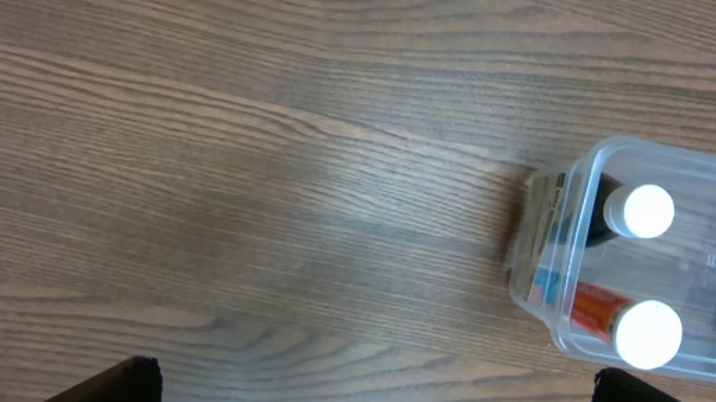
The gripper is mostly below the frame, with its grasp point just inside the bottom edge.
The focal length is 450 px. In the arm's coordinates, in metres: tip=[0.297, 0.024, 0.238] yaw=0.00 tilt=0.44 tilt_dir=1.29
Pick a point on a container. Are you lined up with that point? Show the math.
Container: pixel (676, 269)
Going straight down, the gripper lands at: (330, 257)
Offset right in the picture ≈ 0.287 m
Offset up in the picture ≈ -0.011 m
Picture right, in the arm's axes = (cos(yaw), sin(yaw)) = (cos(0.00), sin(0.00)) = (1.000, 0.000)
Picture up, in the arm's axes = (-sin(yaw), cos(yaw)) = (0.000, 1.000)
Move = offset right × picture right + offset up × picture up = 0.287 × (1.000, 0.000) + (-0.011) × (0.000, 1.000) = (0.287, -0.011) m
Target = tip + move = (0.297, 0.024) + (0.287, -0.011) = (0.584, 0.013) m
Distance to move = √(0.287² + (-0.011)²) = 0.287 m
Lined up (within 0.02 m)? 0.287 ≥ 0.02, so no
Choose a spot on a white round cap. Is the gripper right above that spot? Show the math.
White round cap: pixel (645, 335)
Going straight down, the gripper lands at: (330, 257)
Offset right in the picture ≈ 0.149 m
Offset up in the picture ≈ -0.024 m
Picture right, in the arm's axes = (cos(yaw), sin(yaw)) = (cos(0.00), sin(0.00)) = (1.000, 0.000)
Picture up, in the arm's axes = (-sin(yaw), cos(yaw)) = (0.000, 1.000)
Move = offset right × picture right + offset up × picture up = 0.149 × (1.000, 0.000) + (-0.024) × (0.000, 1.000) = (0.149, -0.024) m
Target = tip + move = (0.297, 0.024) + (0.149, -0.024) = (0.446, 0.000) m
Distance to move = √(0.149² + (-0.024)²) = 0.151 m
Lined up (within 0.02 m)? 0.151 ≥ 0.02, so no
